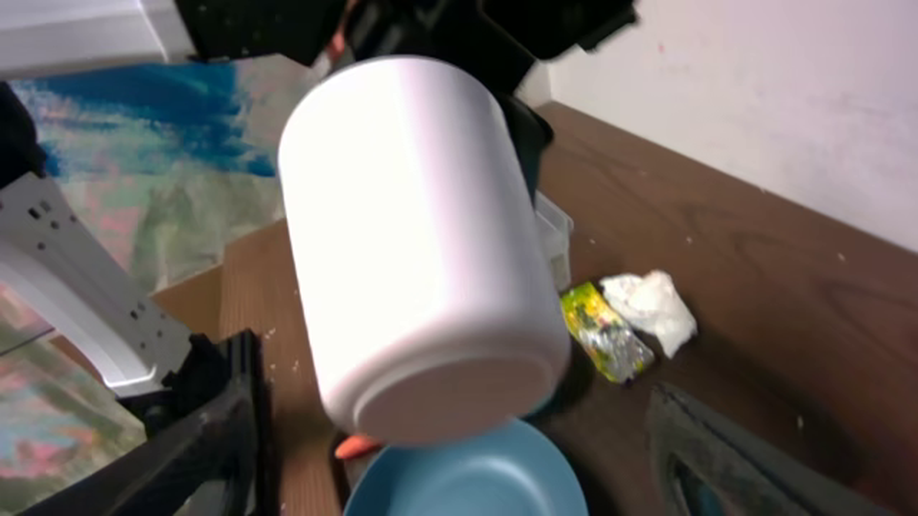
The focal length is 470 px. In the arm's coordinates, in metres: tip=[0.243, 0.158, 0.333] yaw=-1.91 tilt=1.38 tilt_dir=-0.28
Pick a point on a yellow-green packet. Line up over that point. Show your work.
Yellow-green packet: at (606, 330)
Going straight down, the gripper lands: below the image
Offset right in the image ≈ 0.079 m
Offset up in the image ≈ 0.309 m
Image right, in the arm's axes = (cos(yaw), sin(yaw)) = (cos(-1.91), sin(-1.91)) = (-0.333, -0.943)
Image up, in the arm's axes = (-sin(yaw), cos(yaw)) = (0.943, -0.333)
Move = offset right × image right + offset up × image up = 0.079 × (-0.333, -0.943) + 0.309 × (0.943, -0.333) = (0.265, -0.177) m
Goal = tip + move = (0.243, 0.158) + (0.265, -0.177) = (0.508, -0.019) m
Length of the move = √(0.265² + (-0.177)²) = 0.319 m
Lined up before the move (within 0.02 m)? 0.319 ≥ 0.02, so no
